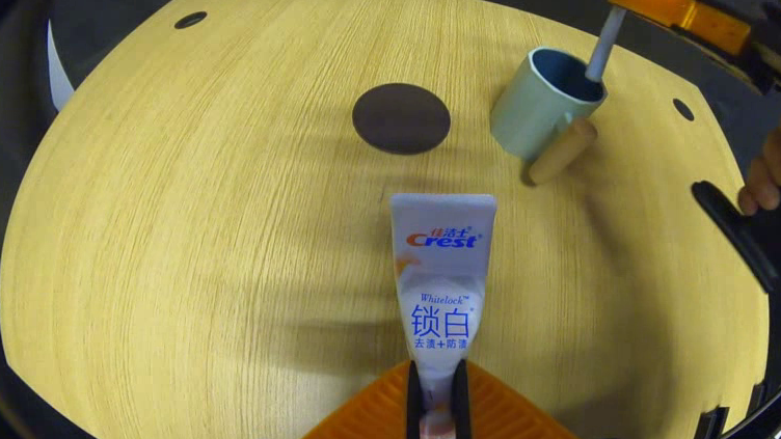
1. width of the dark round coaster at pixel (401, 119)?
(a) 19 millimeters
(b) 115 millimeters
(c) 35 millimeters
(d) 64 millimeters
(b) 115 millimeters
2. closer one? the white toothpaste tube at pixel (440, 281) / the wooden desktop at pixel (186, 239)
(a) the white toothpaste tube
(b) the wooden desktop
(a) the white toothpaste tube
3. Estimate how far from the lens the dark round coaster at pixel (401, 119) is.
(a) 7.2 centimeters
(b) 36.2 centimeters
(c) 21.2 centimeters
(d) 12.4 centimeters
(b) 36.2 centimeters
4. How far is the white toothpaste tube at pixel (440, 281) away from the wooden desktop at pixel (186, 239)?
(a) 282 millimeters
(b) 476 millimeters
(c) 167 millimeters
(a) 282 millimeters
